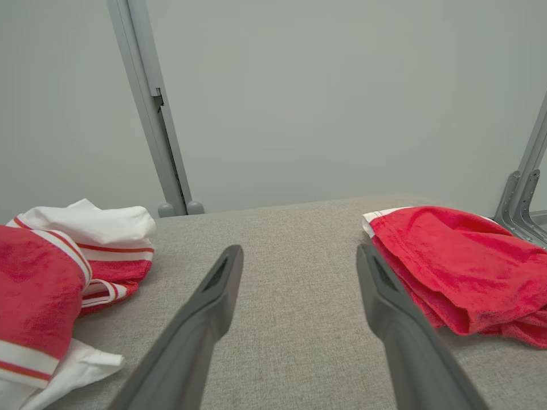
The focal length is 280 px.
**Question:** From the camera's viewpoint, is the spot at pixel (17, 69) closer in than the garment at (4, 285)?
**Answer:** No

